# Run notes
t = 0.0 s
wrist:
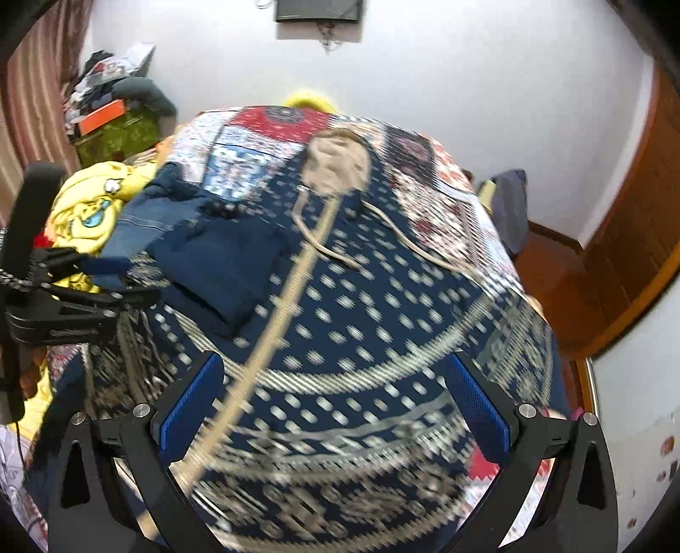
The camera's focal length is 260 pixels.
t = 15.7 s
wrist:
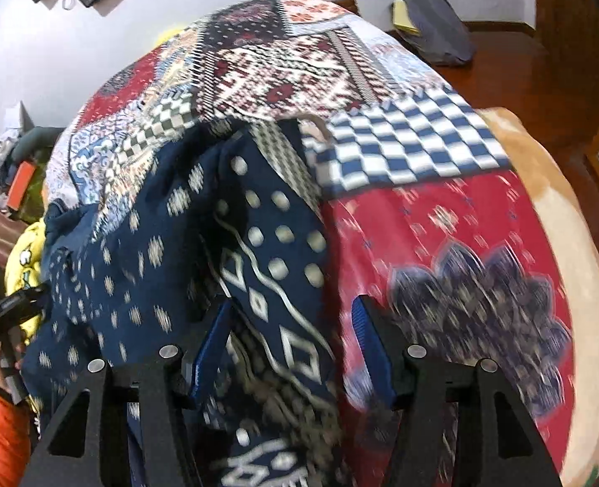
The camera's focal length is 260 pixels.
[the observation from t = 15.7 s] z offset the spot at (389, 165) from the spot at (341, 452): 0.05 meters
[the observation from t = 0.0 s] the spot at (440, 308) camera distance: 0.27 meters
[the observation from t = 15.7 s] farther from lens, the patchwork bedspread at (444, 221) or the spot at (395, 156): the spot at (395, 156)
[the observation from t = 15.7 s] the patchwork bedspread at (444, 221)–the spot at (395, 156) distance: 0.05 meters
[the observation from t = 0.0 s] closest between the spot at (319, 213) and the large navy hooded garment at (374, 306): the large navy hooded garment at (374, 306)
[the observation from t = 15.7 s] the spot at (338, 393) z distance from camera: 0.10 meters
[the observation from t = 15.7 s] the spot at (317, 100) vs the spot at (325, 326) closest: the spot at (325, 326)
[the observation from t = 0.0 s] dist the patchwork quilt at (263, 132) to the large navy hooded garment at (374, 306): 0.49 meters
